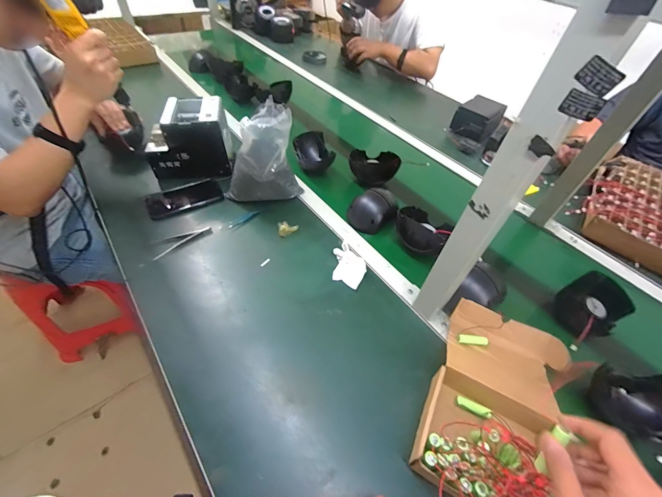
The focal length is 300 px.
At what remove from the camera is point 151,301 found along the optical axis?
0.522m

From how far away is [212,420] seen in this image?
419 mm

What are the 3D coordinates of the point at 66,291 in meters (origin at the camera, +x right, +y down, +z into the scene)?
(-1.179, 0.192, 1.331)

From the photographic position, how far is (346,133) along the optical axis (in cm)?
169.2

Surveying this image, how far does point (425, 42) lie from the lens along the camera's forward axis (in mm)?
1263

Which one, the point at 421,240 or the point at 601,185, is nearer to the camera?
the point at 421,240

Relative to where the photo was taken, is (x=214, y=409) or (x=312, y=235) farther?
(x=312, y=235)

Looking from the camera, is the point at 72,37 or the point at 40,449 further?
the point at 40,449

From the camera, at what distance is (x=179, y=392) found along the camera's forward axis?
433mm

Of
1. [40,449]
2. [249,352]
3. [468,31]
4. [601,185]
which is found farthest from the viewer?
[468,31]

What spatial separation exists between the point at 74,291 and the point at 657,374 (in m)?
1.866

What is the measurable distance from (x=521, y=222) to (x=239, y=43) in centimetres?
162.2

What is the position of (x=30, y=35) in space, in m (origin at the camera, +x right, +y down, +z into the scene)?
(-0.620, -0.439, 0.617)

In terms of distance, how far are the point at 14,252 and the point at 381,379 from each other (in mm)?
953

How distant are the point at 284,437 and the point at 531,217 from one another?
0.736 m

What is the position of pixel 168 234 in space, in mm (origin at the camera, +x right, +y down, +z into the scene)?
(-334, -29, 617)

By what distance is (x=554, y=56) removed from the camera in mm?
251

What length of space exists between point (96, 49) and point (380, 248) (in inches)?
27.22

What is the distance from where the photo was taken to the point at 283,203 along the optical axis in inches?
28.23

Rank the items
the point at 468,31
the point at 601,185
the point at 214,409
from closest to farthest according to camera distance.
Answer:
1. the point at 214,409
2. the point at 601,185
3. the point at 468,31

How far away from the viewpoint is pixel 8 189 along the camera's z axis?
1.920 ft

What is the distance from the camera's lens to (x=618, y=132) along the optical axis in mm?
562

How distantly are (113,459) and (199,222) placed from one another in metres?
0.934
